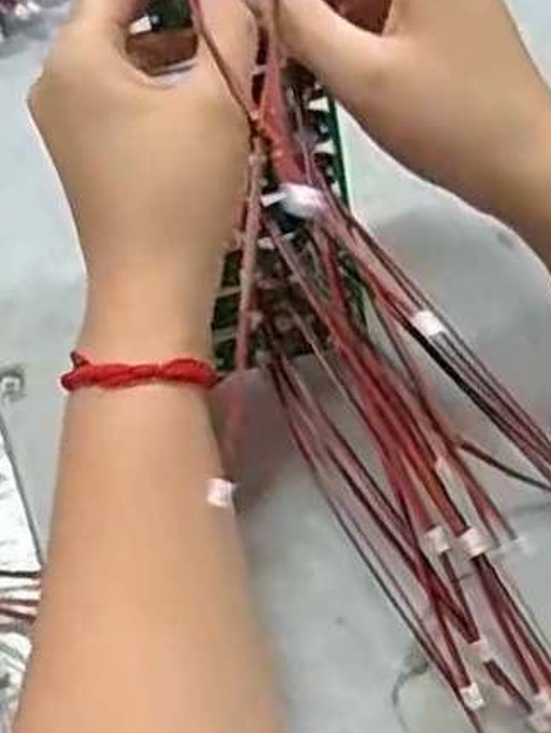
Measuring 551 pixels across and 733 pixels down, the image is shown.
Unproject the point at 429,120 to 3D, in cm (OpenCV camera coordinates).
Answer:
(4.9, -8.0, 35.2)

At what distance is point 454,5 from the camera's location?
0.350m

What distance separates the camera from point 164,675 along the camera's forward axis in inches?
12.48

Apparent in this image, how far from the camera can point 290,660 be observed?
1.267ft

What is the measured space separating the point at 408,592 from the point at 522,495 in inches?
2.27

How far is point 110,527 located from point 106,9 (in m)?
0.168

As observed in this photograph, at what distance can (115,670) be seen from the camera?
309 millimetres

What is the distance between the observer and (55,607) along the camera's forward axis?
1.087 feet

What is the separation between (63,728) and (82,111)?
191 millimetres

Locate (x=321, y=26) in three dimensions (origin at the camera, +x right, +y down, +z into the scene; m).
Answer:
(0.015, -0.111, 0.353)

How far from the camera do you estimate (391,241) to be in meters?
0.455

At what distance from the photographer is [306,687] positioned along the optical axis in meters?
0.382

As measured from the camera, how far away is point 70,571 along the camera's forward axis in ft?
1.089

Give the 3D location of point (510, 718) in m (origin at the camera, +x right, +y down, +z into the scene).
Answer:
(0.079, 0.118, 0.377)

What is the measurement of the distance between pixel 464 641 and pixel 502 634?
13 millimetres

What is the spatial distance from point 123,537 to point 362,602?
0.109 m

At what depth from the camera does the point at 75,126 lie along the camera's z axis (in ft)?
1.171
